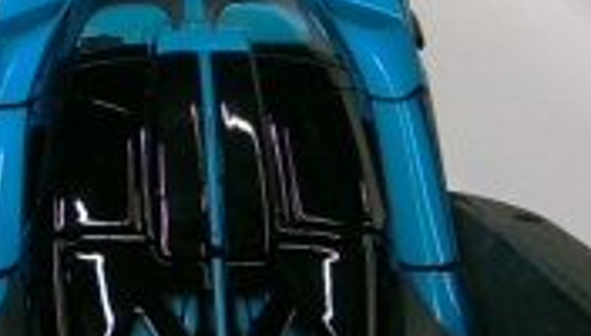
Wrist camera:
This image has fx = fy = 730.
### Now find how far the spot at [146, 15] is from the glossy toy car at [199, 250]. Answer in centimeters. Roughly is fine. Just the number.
3

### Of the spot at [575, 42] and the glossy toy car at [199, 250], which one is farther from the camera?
spot at [575, 42]

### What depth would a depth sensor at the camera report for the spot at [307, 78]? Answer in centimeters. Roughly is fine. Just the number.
9

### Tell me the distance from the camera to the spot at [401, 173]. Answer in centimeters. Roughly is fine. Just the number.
9

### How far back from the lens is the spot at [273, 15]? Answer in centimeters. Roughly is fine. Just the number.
10

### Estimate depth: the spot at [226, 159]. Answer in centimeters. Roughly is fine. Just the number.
8

